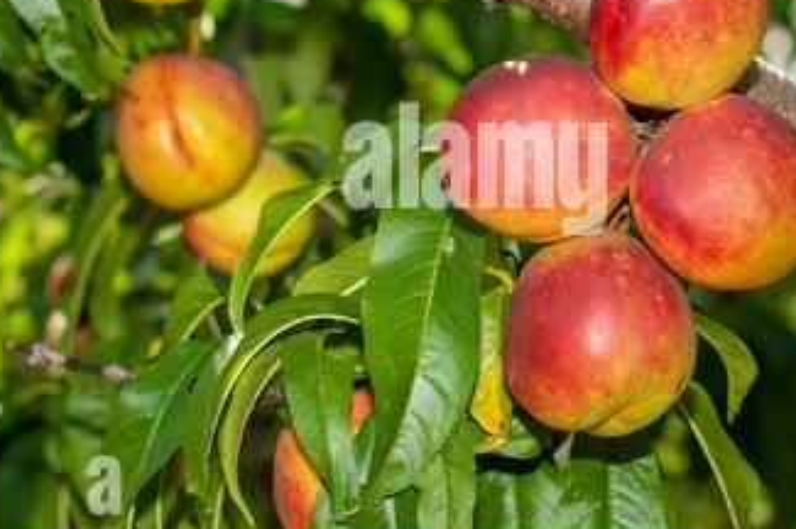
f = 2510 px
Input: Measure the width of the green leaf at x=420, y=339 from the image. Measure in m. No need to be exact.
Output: Probably around 0.04 metres.
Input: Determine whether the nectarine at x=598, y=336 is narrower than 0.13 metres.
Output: yep
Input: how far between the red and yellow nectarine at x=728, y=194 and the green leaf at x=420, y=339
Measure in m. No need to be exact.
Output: That's roughly 0.12 metres.
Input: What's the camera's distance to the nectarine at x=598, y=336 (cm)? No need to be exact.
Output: Around 86 centimetres.
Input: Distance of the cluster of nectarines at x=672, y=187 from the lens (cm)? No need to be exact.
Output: Approximately 86 centimetres.
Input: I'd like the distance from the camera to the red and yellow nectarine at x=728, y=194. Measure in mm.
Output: That's 858 millimetres.
